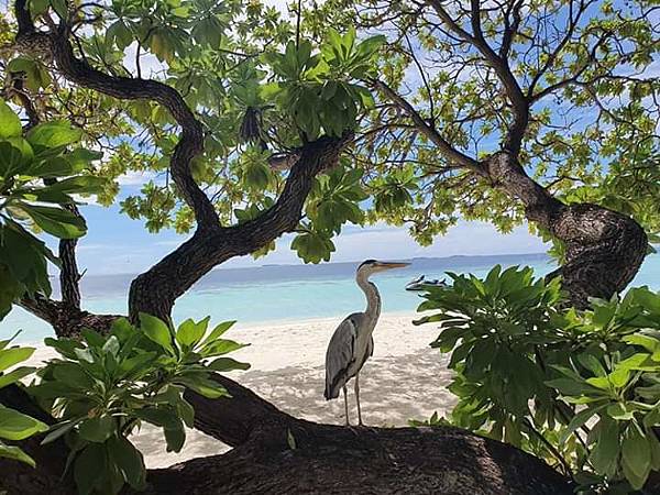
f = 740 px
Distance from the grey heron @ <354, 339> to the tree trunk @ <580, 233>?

around 128 cm

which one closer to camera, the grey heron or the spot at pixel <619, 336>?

the spot at pixel <619, 336>

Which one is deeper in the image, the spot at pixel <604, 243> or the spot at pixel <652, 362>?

the spot at pixel <604, 243>

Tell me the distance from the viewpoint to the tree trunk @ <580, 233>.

around 379 cm

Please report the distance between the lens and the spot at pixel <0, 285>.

around 227 cm

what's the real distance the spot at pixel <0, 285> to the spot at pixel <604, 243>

around 271 cm

